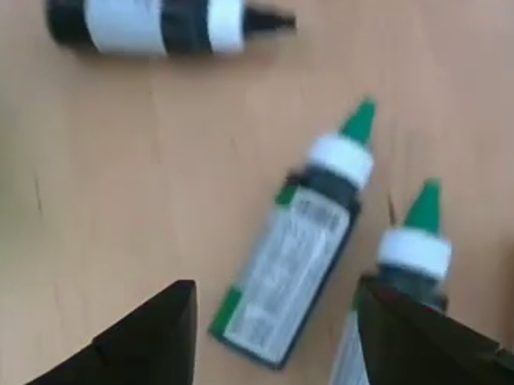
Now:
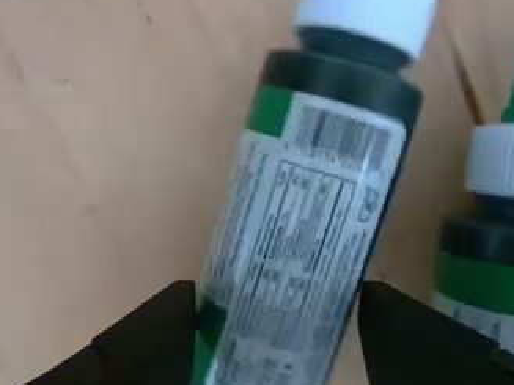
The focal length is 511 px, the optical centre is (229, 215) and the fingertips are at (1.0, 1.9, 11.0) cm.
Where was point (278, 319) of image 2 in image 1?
[270, 295]
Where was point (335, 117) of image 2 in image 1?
[316, 203]
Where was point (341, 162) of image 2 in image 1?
[315, 225]
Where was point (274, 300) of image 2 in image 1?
[269, 285]
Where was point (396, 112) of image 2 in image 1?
[347, 207]
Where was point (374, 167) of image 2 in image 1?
[331, 231]
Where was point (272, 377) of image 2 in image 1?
[261, 330]
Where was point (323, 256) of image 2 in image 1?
[299, 268]
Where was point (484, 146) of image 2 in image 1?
[390, 237]
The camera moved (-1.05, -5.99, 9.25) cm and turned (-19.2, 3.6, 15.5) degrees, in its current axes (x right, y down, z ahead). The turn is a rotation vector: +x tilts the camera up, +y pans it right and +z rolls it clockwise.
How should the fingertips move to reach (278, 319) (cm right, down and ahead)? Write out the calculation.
In image 1: (270, 295)
Lens distortion: small
With the camera's turn undone = (270, 295) rotated by (19.2, -3.6, -15.5) degrees = (235, 115)
Disparity in y = 115 − 319 = -204 px
Pixels from centre = 115 − 215 = -100 px
Depth = (focal length × move down − pixels from centre × move ahead) / disparity = (511 × (-5.99) − (-100) × 9.25) / (-204) = (-3060.89 − (-925)) / (-204) = -2135.89 / (-204) = 10.5 cm
Right of the camera = (x − centre x) × depth / focal length = (278 − 229) × 10.5 / 511 = 1.0 cm
Down from the camera = (y − centre y) × depth / focal length = (319 − 215) × 10.5 / 511 = 2.1 cm
Offset = (right, down, depth) − fingertips = (1.0, 2.1, 10.5) − (1.0, 1.9, 11.0) = (0.0, 0.2, -0.5) cm
Between the fingers? yes
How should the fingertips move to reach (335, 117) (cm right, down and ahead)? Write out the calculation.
In image 1: (316, 203)
Lens distortion: small
With the camera's turn undone = (316, 203) rotated by (19.2, -3.6, -15.5) degrees = (258, 6)
Disparity in y = 6 − 117 = -111 px
Pixels from centre = 6 − 215 = -209 px
Depth = (focal length × move down − pixels from centre × move ahead) / disparity = (511 × (-5.99) − (-209) × 9.25) / (-111) = (-3060.89 − (-1933.25)) / (-111) = -1127.64 / (-111) = 10.2 cm
Right of the camera = (x − centre x) × depth / focal length = (335 − 229) × 10.2 / 511 = 2.1 cm
Down from the camera = (y − centre y) × depth / focal length = (117 − 215) × 10.2 / 511 = -2.0 cm
Offset = (right, down, depth) − fingertips = (2.1, -2.0, 10.2) − (1.0, 1.9, 11.0) = (1.1, -3.9, -0.8) cm
Between the fingers? no
